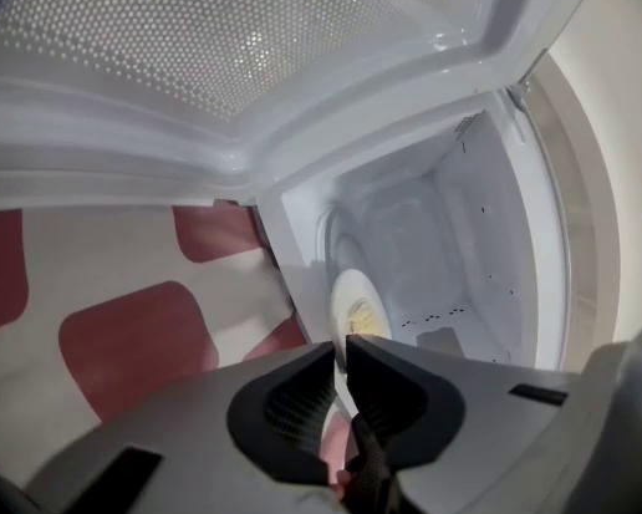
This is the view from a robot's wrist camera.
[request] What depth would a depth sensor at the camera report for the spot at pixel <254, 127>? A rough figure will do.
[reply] approx. 8 cm
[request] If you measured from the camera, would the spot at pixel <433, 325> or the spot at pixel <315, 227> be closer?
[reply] the spot at pixel <315, 227>
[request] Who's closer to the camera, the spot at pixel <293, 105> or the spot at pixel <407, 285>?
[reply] the spot at pixel <293, 105>
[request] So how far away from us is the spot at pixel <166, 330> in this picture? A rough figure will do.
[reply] approx. 9 cm
